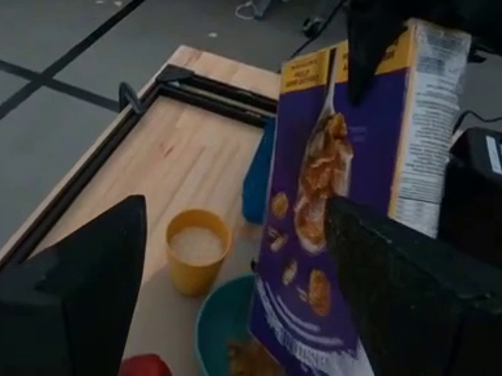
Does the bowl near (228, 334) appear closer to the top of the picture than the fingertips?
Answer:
no
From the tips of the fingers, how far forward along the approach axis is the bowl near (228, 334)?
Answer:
29.3cm
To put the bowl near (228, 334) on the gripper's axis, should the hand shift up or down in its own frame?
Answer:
down
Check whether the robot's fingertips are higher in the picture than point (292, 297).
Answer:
yes
